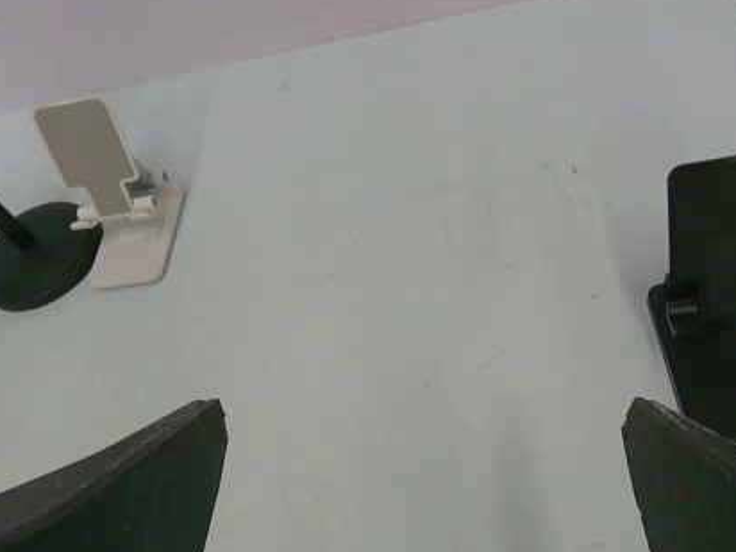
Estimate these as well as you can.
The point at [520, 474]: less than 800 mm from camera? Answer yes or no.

yes

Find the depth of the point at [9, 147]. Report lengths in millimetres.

~756 mm

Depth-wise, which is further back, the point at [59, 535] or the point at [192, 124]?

the point at [192, 124]

